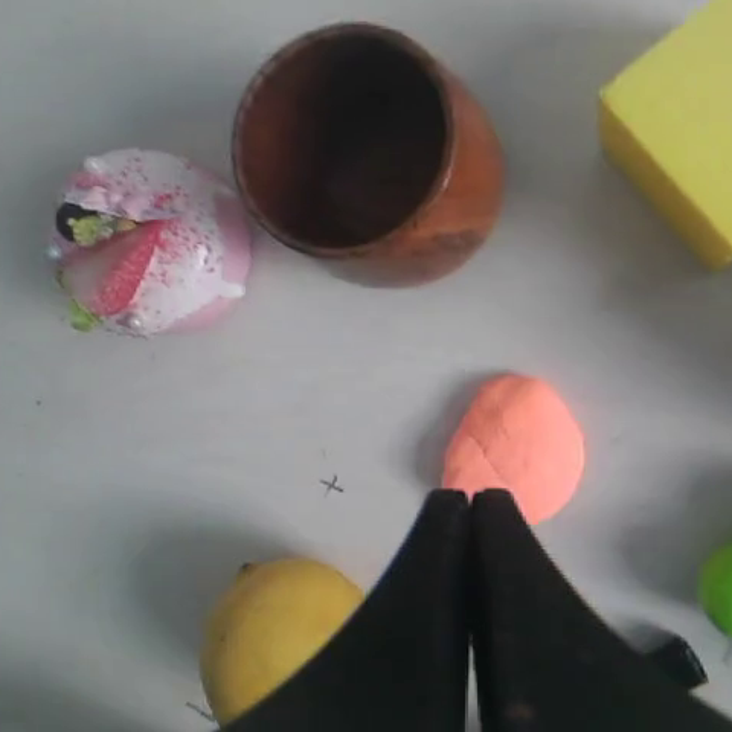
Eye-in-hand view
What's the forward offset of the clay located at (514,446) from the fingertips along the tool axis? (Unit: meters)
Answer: 0.130
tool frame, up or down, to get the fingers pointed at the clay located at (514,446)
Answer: down
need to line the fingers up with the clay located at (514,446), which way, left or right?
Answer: right
